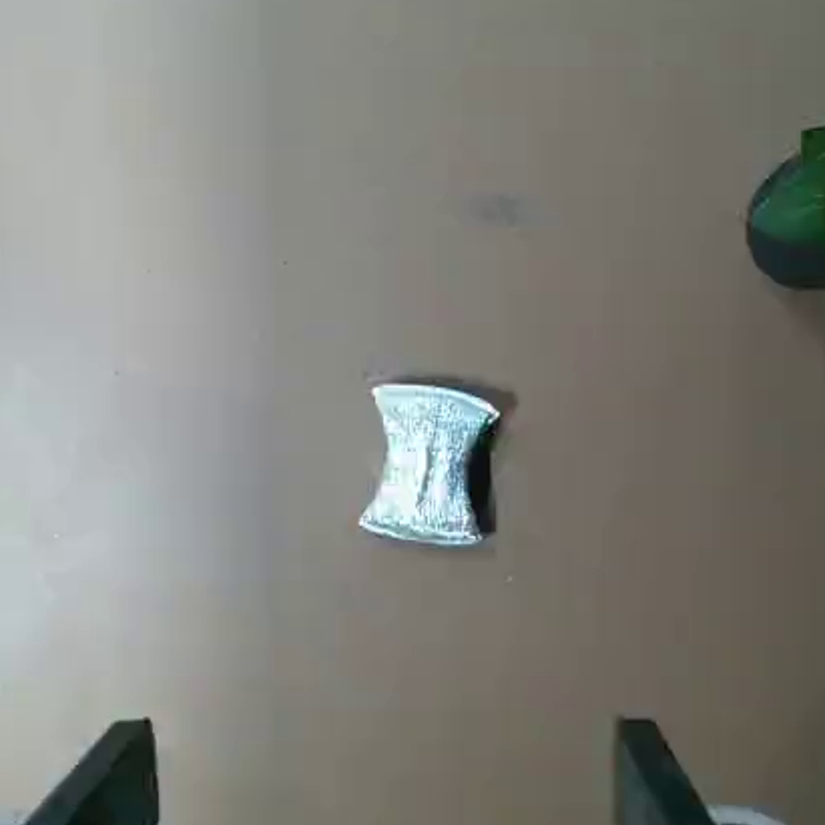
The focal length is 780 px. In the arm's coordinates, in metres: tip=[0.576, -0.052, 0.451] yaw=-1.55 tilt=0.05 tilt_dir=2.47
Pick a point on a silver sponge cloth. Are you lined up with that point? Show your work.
Silver sponge cloth: at (432, 468)
Where the gripper would land: (441, 440)
Gap right in the image ≈ -0.006 m
Gap up in the image ≈ -0.021 m
Image right, in the arm's axes = (cos(yaw), sin(yaw)) = (cos(-1.55), sin(-1.55)) = (0.021, -1.000)
Image up, in the arm's axes = (-sin(yaw), cos(yaw)) = (1.000, 0.021)
Move = gap right · image right + gap up · image up = -0.006 · (0.021, -1.000) + (-0.021) · (1.000, 0.021) = (-0.021, 0.006) m
Target = tip + move = (0.576, -0.052) + (-0.021, 0.006) = (0.555, -0.046) m
Distance to move = √((-0.021)² + 0.006²) = 0.022 m
Lined up (within 0.02 m)? 0.022 ≥ 0.02, so no
